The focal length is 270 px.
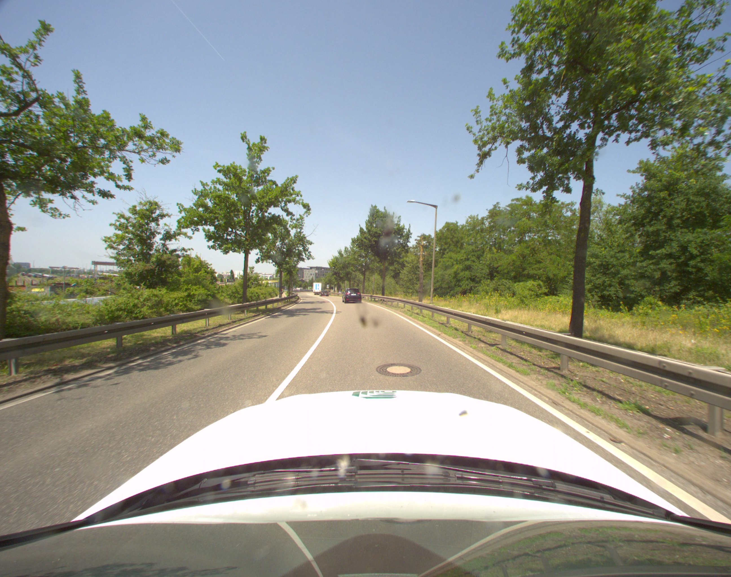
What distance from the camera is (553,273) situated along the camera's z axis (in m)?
24.6

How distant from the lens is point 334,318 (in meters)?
14.2

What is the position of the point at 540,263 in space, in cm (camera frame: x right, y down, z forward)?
(1631, -223, 2625)

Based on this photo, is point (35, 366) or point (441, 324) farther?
point (441, 324)

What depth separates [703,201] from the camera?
576 inches

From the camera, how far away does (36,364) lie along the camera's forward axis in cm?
517

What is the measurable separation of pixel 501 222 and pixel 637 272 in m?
13.5

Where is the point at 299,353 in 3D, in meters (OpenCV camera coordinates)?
(-1.72, 1.58, 6.59)

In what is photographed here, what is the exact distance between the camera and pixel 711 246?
13.4 metres

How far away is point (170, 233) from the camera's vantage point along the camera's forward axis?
55.4 feet

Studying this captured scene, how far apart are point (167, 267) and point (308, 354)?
51.0 ft

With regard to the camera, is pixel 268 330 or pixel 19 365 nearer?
pixel 19 365

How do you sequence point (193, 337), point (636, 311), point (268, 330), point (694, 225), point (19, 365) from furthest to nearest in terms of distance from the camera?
point (694, 225)
point (636, 311)
point (268, 330)
point (193, 337)
point (19, 365)

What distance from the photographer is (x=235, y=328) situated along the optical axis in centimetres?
1114

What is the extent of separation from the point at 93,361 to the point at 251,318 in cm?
792

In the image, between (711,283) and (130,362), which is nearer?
(130,362)

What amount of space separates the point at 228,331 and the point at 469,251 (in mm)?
30753

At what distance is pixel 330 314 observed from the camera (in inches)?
648

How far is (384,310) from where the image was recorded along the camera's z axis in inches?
736

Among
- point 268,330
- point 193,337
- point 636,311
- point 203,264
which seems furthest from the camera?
point 203,264

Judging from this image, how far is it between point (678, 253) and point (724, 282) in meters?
4.17

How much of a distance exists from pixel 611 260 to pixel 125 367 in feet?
74.4

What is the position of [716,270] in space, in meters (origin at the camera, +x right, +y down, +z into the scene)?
(16.72, -0.79, 13.21)
